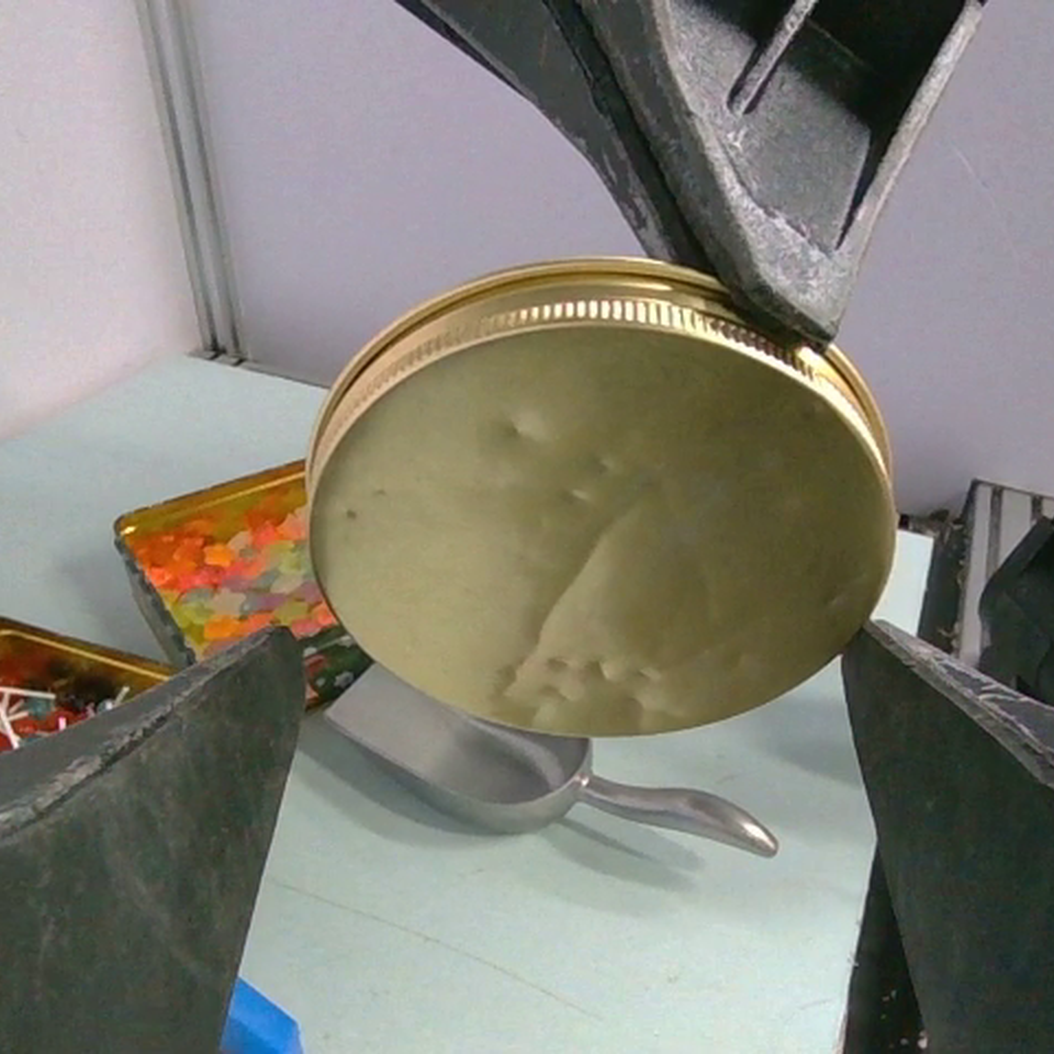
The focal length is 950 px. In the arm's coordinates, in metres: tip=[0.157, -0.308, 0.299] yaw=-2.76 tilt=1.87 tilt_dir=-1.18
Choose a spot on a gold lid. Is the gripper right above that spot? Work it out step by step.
Gold lid: at (602, 514)
Spot straight below the gripper: below the picture
Error right in the picture ~ 0.004 m
Error up in the picture ~ -0.011 m (measured parallel to the ground, though from here the point appears above the landing spot)
Picture right, in the arm's axes = (cos(yaw), sin(yaw)) = (cos(-2.76), sin(-2.76)) = (-0.928, -0.372)
Picture up, in the arm's axes = (-sin(yaw), cos(yaw)) = (0.372, -0.928)
Move = error right * picture right + error up * picture up = 0.004 * (-0.928, -0.372) + (-0.011) * (0.372, -0.928) = (-0.008, 0.009) m
Goal = tip + move = (0.157, -0.308) + (-0.008, 0.009) = (0.149, -0.299) m
Length of the move = sqrt((-0.008)**2 + 0.009**2) = 0.012 m
Lined up (within 0.02 m)? 0.012 < 0.02, so yes
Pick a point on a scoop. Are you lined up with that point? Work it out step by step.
Scoop: at (506, 778)
Spot straight below the gripper: below the picture
Error right in the picture ~ -0.025 m
Error up in the picture ~ 0.218 m
Picture right, in the arm's axes = (cos(yaw), sin(yaw)) = (cos(-2.76), sin(-2.76)) = (-0.928, -0.372)
Picture up, in the arm's axes = (-sin(yaw), cos(yaw)) = (0.372, -0.928)
Move = error right * picture right + error up * picture up = -0.025 * (-0.928, -0.372) + 0.218 * (0.372, -0.928) = (0.104, -0.193) m
Goal = tip + move = (0.157, -0.308) + (0.104, -0.193) = (0.261, -0.501) m
Length of the move = sqrt(0.104**2 + (-0.193)**2) = 0.219 m
Lined up (within 0.02 m)? 0.219 >= 0.02, so no
